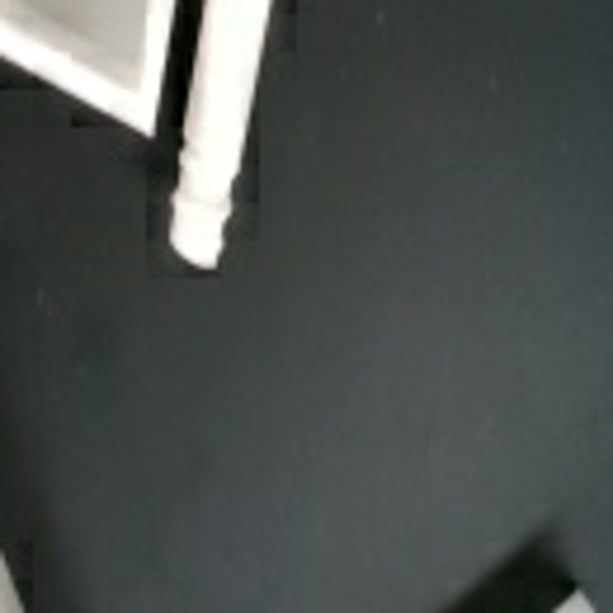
<question>Can you tell if the surface at (337, 289) is more than 40 centimeters away from the camera?
A. Yes B. No</question>
<answer>B</answer>
<question>What distance separates the surface at (25, 21) from the camera?
A. 9.5 centimeters B. 26.6 centimeters C. 44.6 centimeters D. 15.9 centimeters</question>
<answer>D</answer>
<question>distance the surface at (426, 73) and the surface at (337, 289)
A. 2.8 centimeters B. 5.9 centimeters C. 4.0 centimeters D. 8.5 centimeters</question>
<answer>C</answer>
<question>How distant is the surface at (294, 299) from the surface at (535, 77)?
A. 3.5 centimeters B. 15.7 centimeters C. 33.4 centimeters D. 7.4 centimeters</question>
<answer>D</answer>
<question>how far away is the surface at (535, 77) from the camera in this shot
A. 39.8 centimeters B. 21.4 centimeters</question>
<answer>B</answer>
<question>Measure the straight-line distance from the surface at (351, 445) to the surface at (582, 563).
A. 19.1 centimeters B. 12.5 centimeters C. 29.1 centimeters D. 8.2 centimeters</question>
<answer>D</answer>
<question>Guess how far the surface at (351, 445) is from the lens.
A. 22.0 centimeters B. 34.1 centimeters</question>
<answer>A</answer>
